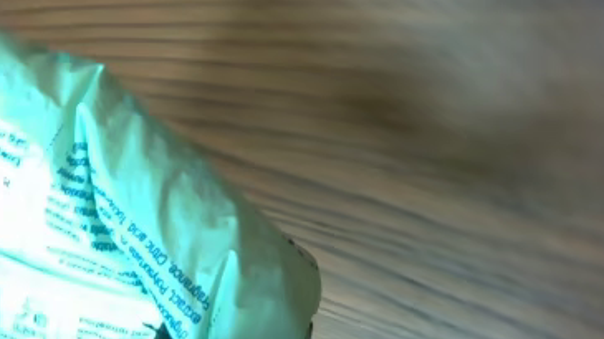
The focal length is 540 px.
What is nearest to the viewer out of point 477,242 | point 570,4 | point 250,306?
point 250,306

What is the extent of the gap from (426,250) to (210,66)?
3.79 inches

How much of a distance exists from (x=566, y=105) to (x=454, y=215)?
0.04 m

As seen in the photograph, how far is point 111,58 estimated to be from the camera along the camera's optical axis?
0.680 feet

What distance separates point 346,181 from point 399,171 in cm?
1.8

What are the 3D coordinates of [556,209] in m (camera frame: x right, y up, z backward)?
(0.071, -0.011, -0.158)

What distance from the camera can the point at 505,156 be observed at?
0.16 m

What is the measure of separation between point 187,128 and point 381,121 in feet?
0.24

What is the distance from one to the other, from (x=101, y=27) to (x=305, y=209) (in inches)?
4.28

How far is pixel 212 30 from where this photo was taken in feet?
0.61

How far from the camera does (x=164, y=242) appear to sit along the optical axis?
0.08 meters

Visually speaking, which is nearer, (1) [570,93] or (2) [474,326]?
(1) [570,93]

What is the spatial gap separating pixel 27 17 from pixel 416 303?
0.20 m

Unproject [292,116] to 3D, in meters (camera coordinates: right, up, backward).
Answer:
(-0.004, 0.018, -0.183)

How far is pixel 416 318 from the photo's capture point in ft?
0.60

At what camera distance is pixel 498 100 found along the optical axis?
0.16 metres

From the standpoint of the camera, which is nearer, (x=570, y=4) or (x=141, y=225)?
(x=141, y=225)

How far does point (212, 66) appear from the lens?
190 mm

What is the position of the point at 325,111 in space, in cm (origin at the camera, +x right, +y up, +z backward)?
(0.7, 1.9, -17.8)

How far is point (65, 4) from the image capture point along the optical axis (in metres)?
0.21

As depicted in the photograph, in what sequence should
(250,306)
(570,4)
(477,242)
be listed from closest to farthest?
1. (250,306)
2. (570,4)
3. (477,242)

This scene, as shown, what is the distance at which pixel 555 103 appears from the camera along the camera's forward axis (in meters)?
0.15
